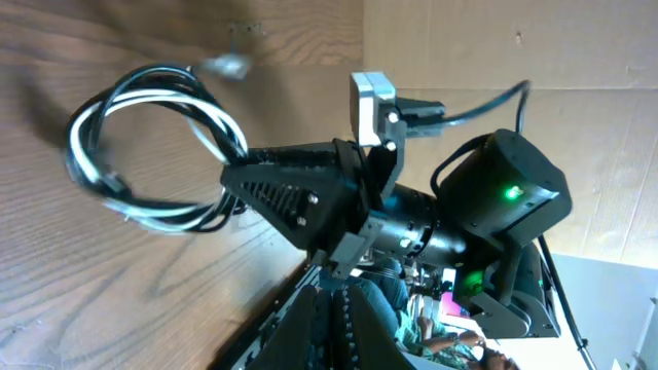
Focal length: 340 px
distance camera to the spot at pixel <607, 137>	734 mm
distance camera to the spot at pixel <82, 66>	262 mm
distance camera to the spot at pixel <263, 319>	545 mm
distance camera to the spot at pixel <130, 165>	309 mm
